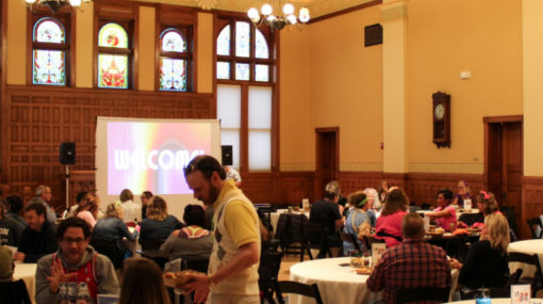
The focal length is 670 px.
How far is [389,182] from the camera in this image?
14485 mm

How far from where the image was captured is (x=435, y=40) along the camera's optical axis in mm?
13541

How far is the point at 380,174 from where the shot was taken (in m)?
14.9

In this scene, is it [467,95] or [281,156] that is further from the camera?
[281,156]

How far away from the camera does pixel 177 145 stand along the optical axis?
14.7 m

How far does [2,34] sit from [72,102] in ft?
6.53

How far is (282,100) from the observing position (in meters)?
17.4

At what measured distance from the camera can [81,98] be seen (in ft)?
49.6

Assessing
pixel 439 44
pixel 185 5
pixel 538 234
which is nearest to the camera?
pixel 538 234

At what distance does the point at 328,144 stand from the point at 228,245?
1383 cm

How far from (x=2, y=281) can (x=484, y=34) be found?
10210 mm

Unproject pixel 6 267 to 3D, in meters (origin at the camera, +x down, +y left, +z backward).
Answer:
(0.81, 1.86, -4.80)

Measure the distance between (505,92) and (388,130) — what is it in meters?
3.15

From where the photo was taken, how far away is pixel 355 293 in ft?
17.5

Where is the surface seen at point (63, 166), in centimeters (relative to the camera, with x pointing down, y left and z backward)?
(33, 456, -1490)

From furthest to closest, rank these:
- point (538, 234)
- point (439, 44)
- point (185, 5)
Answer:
1. point (185, 5)
2. point (439, 44)
3. point (538, 234)

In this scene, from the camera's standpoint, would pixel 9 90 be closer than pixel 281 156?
Yes

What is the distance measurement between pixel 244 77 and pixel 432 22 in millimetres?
5305

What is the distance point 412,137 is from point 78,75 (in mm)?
7469

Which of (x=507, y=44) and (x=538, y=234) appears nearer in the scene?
(x=538, y=234)

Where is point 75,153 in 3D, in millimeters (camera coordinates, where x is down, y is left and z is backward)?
(23, 4009, -13891)

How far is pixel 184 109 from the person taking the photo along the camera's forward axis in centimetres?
1611

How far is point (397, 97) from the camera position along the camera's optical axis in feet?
47.0
